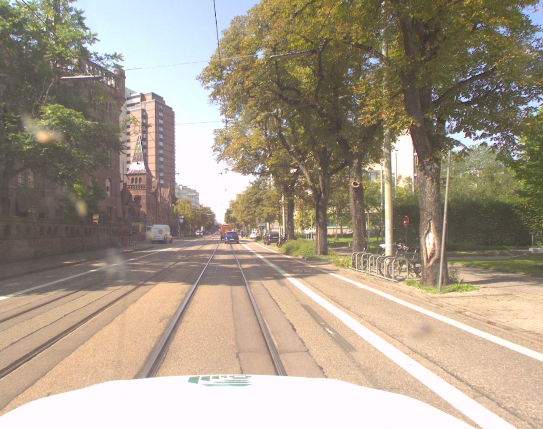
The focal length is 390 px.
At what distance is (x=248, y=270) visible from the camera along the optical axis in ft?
48.5

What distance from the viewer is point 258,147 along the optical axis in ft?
86.2

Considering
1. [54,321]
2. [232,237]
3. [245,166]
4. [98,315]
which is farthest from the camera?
[232,237]

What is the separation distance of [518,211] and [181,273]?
868 inches

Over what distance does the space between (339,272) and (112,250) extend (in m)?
21.7

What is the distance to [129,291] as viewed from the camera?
954 cm

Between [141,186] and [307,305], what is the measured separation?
217 feet

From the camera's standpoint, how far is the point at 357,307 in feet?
26.1

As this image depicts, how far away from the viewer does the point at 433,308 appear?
27.1 feet

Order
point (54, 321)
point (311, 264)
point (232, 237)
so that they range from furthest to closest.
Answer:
1. point (232, 237)
2. point (311, 264)
3. point (54, 321)

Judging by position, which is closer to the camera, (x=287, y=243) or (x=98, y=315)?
(x=98, y=315)

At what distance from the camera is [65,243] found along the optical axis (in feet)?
76.5

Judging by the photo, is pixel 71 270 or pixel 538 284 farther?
pixel 71 270

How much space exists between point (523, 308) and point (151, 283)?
8.72 meters

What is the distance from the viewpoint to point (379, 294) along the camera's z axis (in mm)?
9682

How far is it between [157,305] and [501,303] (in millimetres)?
7081

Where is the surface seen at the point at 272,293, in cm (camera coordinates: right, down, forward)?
(-6, 189, 943)

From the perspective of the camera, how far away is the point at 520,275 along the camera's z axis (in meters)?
13.1

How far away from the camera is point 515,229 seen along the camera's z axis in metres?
26.2

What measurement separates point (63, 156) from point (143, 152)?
51.7 m

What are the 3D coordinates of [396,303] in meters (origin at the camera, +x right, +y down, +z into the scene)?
(2.52, 1.84, 8.51)

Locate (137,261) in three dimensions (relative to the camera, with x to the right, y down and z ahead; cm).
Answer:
(-720, 246, 1974)
